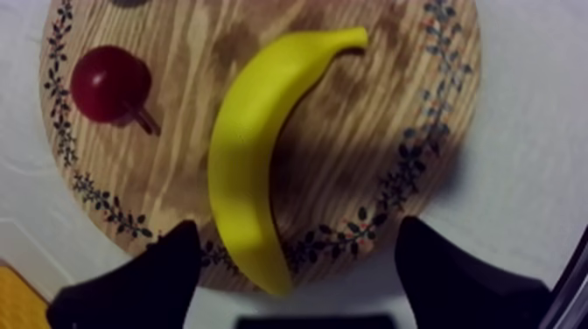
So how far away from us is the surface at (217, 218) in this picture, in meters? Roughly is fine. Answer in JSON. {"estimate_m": 0.18}
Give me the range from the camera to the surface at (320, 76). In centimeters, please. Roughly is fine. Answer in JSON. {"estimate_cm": 20}
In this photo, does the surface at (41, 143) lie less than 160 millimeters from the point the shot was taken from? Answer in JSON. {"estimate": false}
